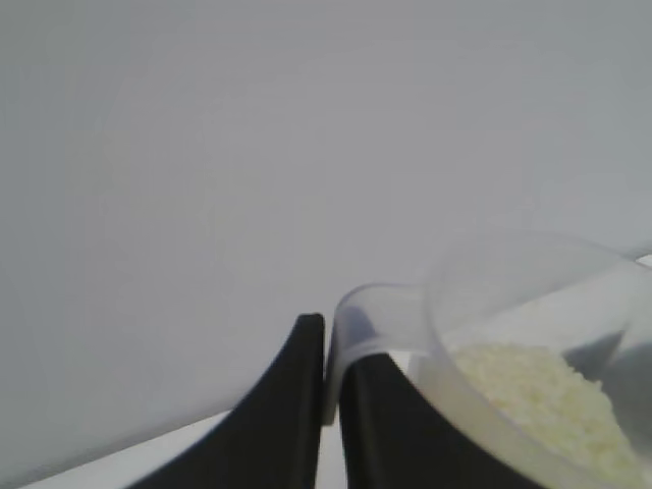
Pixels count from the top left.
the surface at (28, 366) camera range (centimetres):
32
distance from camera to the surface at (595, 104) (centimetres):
49
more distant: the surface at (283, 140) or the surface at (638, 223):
surface at (638, 223)
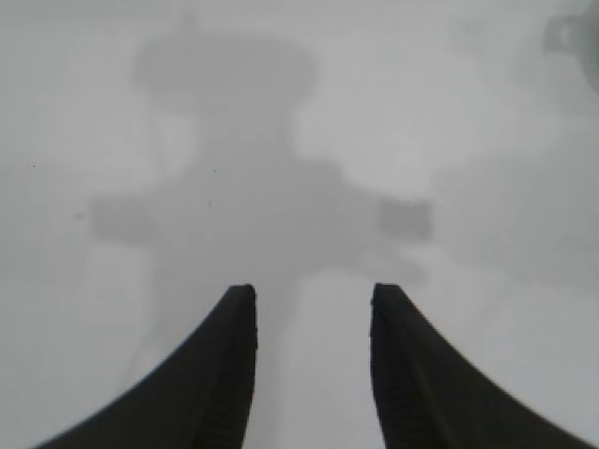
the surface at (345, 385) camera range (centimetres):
30
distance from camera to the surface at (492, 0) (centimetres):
26
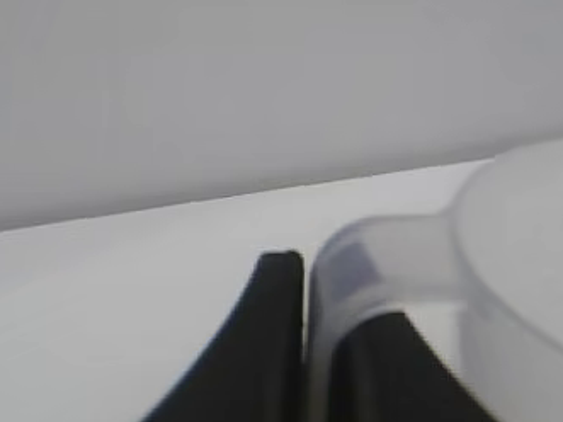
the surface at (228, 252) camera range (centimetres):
36
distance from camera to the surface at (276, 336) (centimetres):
10
